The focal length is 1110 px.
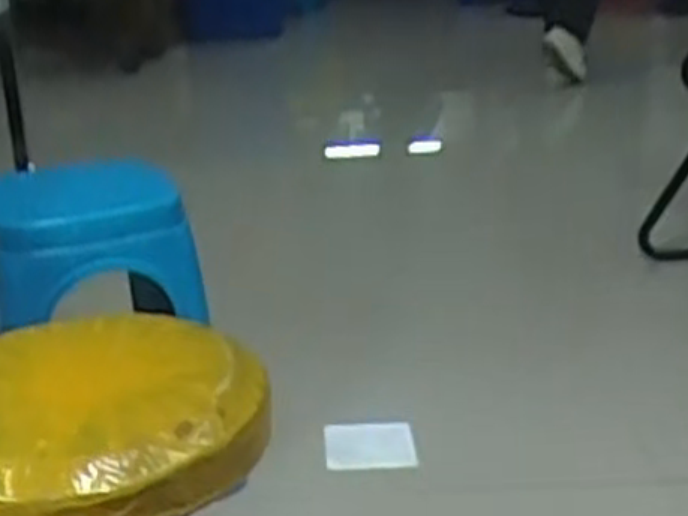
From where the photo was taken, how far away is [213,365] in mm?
958

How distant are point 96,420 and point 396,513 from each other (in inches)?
29.45

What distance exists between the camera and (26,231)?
139.8cm

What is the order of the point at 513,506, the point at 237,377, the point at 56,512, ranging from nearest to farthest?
the point at 56,512 < the point at 237,377 < the point at 513,506

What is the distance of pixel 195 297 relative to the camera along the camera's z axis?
5.061ft

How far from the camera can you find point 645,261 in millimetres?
2380

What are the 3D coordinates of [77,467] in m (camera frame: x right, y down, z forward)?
(-0.202, 0.158, 0.821)

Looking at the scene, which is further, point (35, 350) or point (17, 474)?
point (35, 350)

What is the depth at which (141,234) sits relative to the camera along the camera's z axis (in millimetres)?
1436

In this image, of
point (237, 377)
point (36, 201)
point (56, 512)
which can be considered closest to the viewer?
point (56, 512)

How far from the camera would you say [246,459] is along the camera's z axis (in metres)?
0.90

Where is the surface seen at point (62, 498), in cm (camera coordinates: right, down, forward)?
(-20.8, 17.8, 80.0)

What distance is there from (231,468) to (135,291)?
65.5 cm

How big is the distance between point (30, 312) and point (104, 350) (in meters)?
0.55

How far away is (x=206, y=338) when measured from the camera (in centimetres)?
101.5

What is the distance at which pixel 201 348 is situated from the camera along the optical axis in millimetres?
985

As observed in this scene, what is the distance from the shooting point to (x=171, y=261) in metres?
1.47

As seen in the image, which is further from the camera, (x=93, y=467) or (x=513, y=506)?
(x=513, y=506)

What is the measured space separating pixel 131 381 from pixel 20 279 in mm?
585

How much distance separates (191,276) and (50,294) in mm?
192

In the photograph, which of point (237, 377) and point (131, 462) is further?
point (237, 377)

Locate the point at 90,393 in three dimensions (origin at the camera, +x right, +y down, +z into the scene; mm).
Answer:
(-209, 112, 901)

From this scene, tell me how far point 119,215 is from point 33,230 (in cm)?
11.0
